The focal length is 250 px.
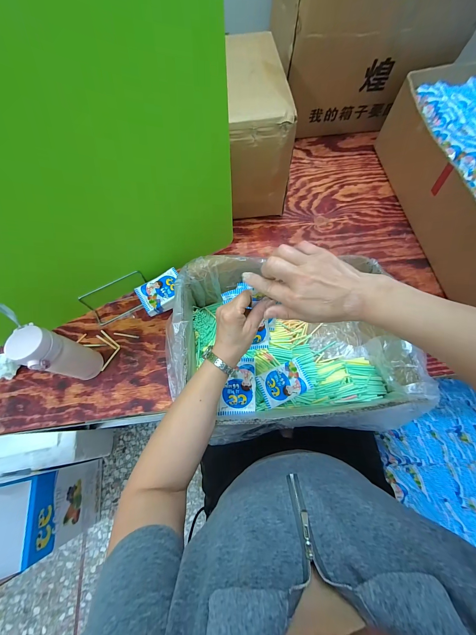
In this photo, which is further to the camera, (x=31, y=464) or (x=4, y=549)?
(x=31, y=464)

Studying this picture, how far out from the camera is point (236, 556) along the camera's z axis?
9.03 inches

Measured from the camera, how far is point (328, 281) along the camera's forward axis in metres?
0.275

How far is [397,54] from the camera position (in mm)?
716

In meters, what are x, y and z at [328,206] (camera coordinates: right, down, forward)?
(0.281, -0.346, 0.780)

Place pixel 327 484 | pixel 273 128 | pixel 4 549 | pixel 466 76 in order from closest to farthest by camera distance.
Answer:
1. pixel 327 484
2. pixel 273 128
3. pixel 4 549
4. pixel 466 76

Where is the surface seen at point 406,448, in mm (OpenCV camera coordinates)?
(447, 348, 662)

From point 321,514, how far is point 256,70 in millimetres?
830

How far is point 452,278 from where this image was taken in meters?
0.602

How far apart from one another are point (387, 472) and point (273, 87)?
3.147 feet

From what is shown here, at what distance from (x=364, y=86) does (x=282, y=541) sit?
1139 millimetres

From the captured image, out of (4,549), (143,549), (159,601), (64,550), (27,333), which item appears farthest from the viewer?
(64,550)

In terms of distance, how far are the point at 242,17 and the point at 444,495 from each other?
5.240 ft

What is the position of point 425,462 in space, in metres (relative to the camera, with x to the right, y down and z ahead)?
(0.499, 0.384, 0.664)

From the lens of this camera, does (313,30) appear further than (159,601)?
Yes

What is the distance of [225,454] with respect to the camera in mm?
589

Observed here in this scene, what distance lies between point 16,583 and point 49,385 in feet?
3.192

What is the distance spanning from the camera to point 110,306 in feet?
2.129

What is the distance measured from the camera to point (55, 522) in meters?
0.772

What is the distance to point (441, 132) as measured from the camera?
2.180 feet

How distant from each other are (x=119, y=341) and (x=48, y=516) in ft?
2.060

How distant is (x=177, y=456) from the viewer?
0.329 metres

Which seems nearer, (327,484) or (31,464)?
(327,484)
